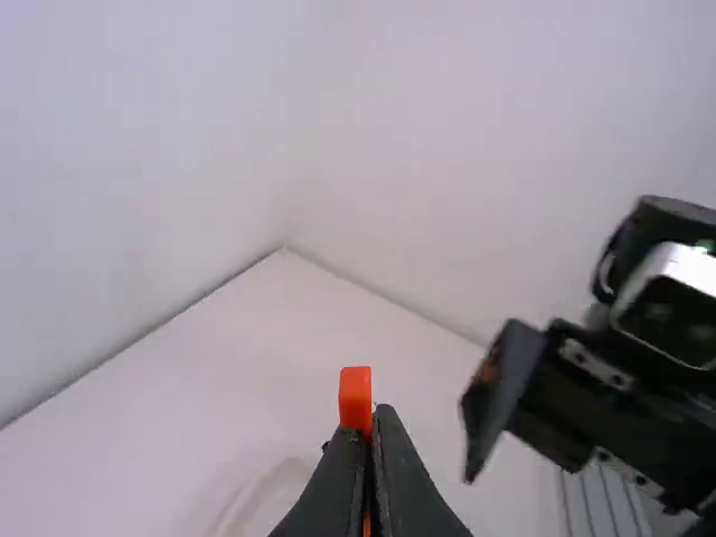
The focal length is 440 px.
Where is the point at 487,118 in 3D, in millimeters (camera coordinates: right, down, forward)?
(223, -290, 813)

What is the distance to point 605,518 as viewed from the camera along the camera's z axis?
620mm

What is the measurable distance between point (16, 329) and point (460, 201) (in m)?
0.732

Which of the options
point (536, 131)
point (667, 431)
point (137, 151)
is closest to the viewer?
point (667, 431)

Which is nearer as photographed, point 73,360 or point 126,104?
point 126,104

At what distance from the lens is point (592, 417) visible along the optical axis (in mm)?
229

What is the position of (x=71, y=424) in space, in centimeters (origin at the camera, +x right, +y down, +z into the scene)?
(-34.6, 17.7, 50.3)

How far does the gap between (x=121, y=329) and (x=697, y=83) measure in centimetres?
96.8

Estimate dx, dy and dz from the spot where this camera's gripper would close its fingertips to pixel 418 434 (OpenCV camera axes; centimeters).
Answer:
(8.0, 22.0, 59.0)

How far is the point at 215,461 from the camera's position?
1.728 ft

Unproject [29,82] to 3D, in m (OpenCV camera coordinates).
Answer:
(-0.276, -0.155, 0.353)

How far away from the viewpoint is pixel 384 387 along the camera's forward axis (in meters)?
0.754

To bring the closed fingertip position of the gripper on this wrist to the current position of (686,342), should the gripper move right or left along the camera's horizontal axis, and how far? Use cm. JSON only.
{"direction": "right", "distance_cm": 13.8}

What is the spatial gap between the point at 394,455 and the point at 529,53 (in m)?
0.847

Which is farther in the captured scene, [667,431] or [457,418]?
[457,418]

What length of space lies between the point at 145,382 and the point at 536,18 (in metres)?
0.839

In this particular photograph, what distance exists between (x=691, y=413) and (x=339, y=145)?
0.819 m

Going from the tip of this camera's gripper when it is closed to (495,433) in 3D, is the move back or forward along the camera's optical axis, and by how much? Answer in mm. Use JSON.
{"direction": "forward", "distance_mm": 89}

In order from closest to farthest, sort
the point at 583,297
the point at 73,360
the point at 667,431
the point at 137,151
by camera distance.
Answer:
1. the point at 667,431
2. the point at 137,151
3. the point at 73,360
4. the point at 583,297

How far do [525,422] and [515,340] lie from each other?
0.056 m

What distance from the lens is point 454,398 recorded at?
793 millimetres

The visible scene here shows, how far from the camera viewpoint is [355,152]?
0.914 m

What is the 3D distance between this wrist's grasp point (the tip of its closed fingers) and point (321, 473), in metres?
0.031

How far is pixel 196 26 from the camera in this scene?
1.642ft

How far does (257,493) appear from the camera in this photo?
490 millimetres

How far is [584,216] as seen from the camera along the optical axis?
0.823 m

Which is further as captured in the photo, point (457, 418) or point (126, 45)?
point (457, 418)
